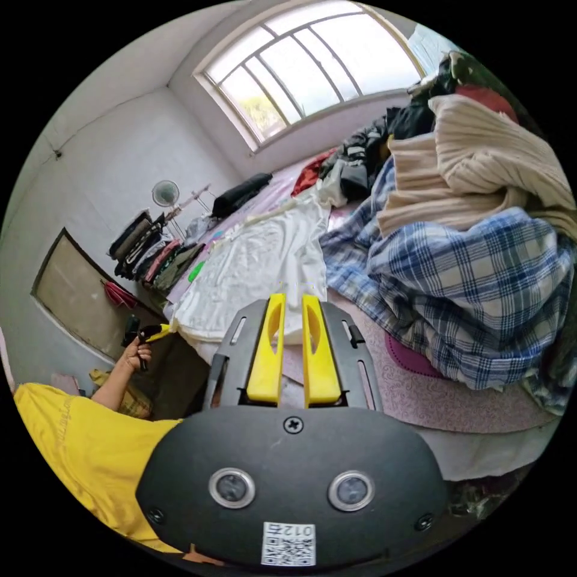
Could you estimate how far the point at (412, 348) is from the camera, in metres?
Approximately 0.156 metres

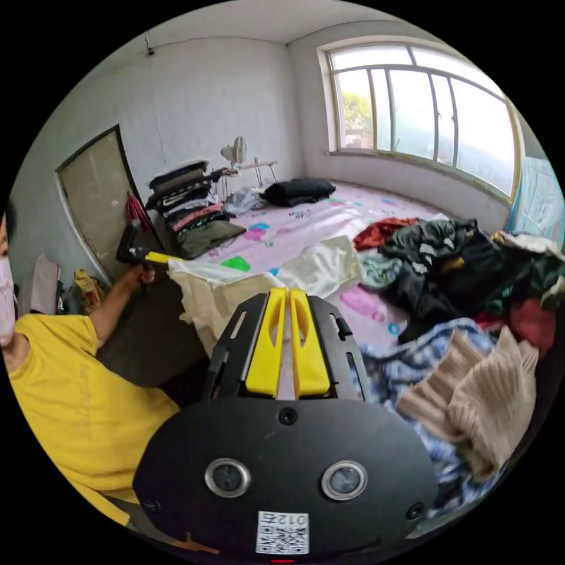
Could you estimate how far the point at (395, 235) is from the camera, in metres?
Approximately 0.587 metres

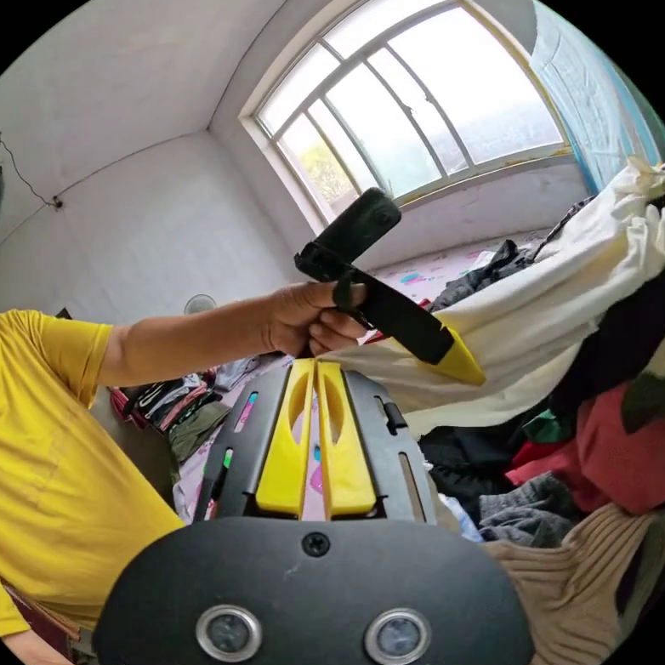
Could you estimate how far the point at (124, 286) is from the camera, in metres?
Approximately 1.632 metres

